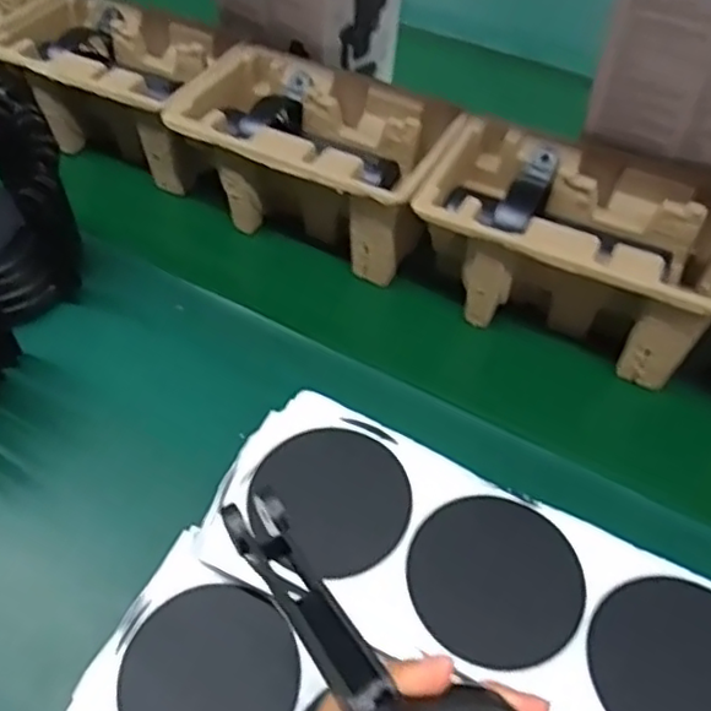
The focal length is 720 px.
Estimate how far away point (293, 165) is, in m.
0.58
